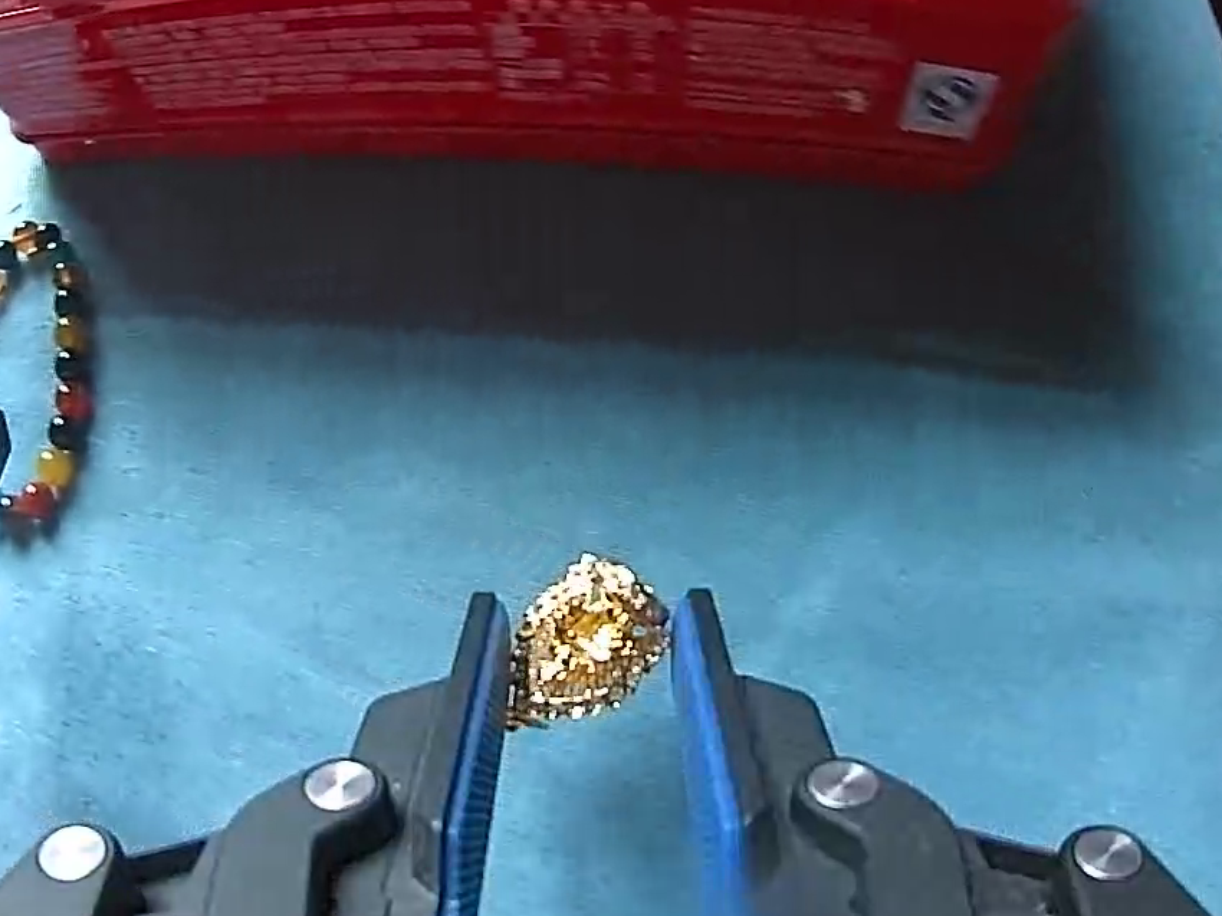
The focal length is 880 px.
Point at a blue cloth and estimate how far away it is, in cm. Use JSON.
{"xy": [948, 472], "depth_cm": 15.3}
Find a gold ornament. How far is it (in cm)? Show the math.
Location: (588, 652)
Edge pixels: (528, 606), (623, 700)
Size in the image = sqrt((623 - 528)^2 + (700 - 606)^2) = 134 px
True size ≈ 1.9 cm
Distance from the camera = focal length * true size / size in the image = 880 * 1.9 / 134 = 12.5 cm
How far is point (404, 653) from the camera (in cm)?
15.2
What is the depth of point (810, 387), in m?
0.161
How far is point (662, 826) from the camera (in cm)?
13.8
